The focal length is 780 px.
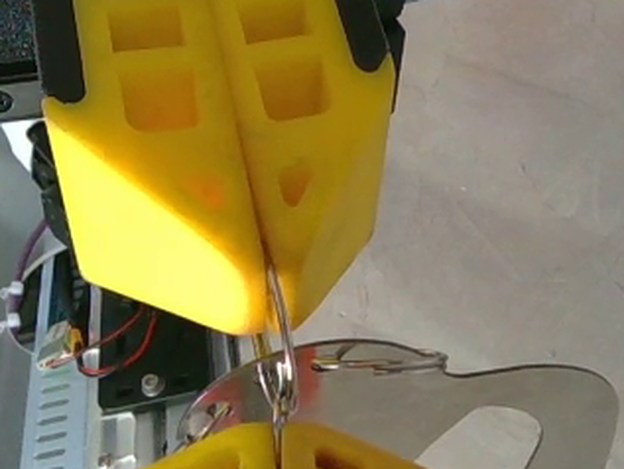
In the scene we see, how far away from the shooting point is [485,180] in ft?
1.776

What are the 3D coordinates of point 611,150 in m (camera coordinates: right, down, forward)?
(0.206, -0.058, 0.541)

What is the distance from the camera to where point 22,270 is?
545 mm

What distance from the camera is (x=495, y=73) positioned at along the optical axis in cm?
61.4

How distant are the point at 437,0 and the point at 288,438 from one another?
662mm

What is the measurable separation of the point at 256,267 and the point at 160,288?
0.019 m

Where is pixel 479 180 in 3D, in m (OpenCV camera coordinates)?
(0.115, -0.038, 0.542)

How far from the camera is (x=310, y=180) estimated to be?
0.333 feet

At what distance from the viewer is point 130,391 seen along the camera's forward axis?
45.9 cm

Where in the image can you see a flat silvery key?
[544, 416]

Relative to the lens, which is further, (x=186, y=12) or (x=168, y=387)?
(x=168, y=387)

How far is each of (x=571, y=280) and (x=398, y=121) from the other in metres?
0.188

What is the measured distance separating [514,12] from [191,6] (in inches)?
23.94

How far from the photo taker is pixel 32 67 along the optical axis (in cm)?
15.9

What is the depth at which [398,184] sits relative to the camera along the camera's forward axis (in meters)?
0.552

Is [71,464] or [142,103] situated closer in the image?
[142,103]

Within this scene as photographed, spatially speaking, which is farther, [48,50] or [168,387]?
[168,387]

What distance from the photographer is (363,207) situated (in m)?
0.110

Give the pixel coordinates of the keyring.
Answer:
[280,330]
